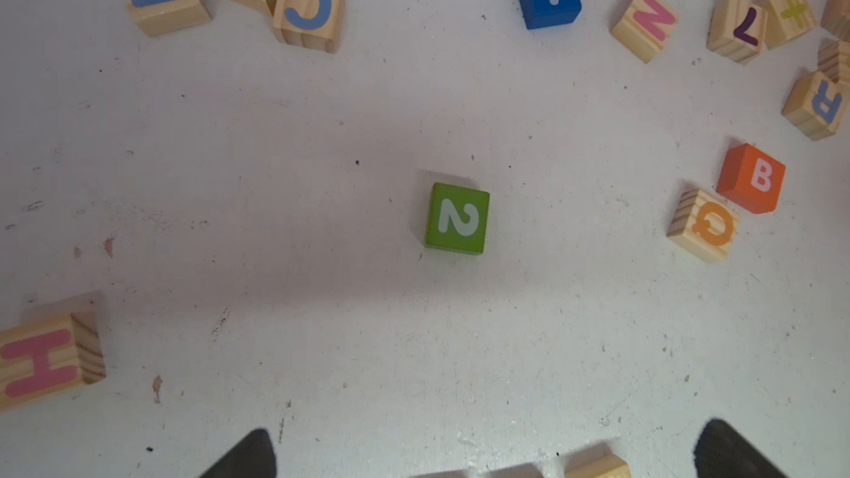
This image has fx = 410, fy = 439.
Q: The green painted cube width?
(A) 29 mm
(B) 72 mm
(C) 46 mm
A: A
